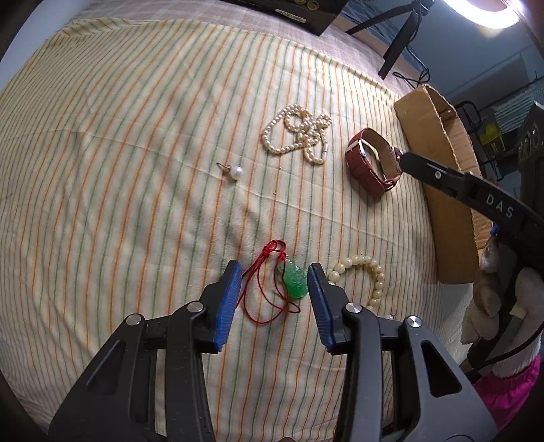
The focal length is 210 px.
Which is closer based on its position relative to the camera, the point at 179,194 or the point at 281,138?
the point at 179,194

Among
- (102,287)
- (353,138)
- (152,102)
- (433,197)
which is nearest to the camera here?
(102,287)

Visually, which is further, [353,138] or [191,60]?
[353,138]

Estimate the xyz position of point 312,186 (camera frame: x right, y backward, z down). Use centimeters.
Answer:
(3.0, -15.2, -2.1)

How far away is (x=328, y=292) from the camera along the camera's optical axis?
8.4cm

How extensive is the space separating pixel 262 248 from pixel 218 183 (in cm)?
4.9

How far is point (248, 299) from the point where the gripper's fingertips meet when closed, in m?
0.024

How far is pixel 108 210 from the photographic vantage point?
0.098 meters

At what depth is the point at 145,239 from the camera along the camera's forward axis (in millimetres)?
105

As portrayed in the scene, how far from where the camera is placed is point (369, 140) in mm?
180

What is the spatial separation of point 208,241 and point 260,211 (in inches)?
1.50

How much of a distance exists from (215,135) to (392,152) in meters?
0.159

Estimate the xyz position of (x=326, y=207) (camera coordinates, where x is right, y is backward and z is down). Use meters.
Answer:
(0.040, -0.153, -0.005)

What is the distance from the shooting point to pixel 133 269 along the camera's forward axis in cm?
9.8

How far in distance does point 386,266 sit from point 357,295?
0.042 meters

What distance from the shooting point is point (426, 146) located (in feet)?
0.638

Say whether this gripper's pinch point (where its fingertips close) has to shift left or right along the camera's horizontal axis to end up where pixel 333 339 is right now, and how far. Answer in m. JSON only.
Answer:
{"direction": "right", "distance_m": 0.021}

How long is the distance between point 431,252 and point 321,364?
18.5cm

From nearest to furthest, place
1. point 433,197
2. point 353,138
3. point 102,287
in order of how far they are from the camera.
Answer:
point 102,287, point 353,138, point 433,197

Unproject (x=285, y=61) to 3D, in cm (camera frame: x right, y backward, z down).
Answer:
(1.3, -17.4, -15.8)

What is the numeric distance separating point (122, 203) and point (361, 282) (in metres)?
0.179

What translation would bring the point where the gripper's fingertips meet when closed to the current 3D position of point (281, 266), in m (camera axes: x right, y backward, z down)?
(0.006, -0.001, -0.001)

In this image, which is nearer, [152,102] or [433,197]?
[152,102]

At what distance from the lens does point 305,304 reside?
0.437 feet

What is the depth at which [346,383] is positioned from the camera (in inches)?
1.70

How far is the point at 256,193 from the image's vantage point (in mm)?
135

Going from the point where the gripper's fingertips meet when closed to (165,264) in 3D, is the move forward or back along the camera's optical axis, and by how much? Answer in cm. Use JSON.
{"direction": "back", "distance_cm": 2.4}
